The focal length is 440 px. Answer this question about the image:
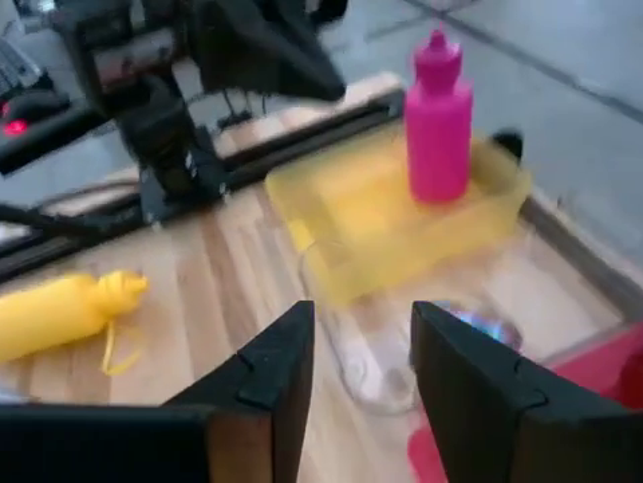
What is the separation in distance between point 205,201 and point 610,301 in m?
0.501

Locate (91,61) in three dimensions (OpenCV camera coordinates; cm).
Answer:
(-10.7, -8.4, 20.3)

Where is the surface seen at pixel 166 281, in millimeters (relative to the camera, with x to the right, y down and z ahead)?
(-194, 50, 545)

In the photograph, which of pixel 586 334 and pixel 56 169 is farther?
pixel 56 169

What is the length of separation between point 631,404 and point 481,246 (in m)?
0.215

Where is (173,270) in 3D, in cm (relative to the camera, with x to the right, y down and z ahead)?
(-18.9, 3.7, 55.6)

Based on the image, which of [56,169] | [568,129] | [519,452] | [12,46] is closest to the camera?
[519,452]

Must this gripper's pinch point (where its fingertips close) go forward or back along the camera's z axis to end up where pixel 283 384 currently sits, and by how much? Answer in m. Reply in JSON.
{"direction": "back", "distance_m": 0.043}

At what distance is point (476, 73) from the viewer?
8.063ft

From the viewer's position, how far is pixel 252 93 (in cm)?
24.1

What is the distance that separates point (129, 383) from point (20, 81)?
0.757m

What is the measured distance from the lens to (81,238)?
60.4 centimetres

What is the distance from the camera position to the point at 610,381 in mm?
311

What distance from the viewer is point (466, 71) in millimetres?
2479

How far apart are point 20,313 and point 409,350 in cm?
41.1

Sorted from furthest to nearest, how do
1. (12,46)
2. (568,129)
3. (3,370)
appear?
(568,129), (12,46), (3,370)

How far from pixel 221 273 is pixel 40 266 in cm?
28.3

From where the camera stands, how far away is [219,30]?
218 millimetres

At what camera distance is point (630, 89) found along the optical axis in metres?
2.076

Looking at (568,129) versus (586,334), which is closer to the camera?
(586,334)

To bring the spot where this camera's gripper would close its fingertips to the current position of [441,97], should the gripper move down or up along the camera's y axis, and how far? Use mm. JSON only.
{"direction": "up", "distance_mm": 167}

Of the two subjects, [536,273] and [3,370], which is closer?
[536,273]

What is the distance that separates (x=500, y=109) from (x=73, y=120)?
6.460 ft

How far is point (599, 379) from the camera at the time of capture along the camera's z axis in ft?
1.031

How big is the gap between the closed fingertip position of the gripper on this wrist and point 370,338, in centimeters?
33.7

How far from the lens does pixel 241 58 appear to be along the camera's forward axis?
0.753 feet

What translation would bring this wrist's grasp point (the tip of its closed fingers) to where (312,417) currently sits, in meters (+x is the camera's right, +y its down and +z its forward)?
(-0.018, 0.140, 0.282)
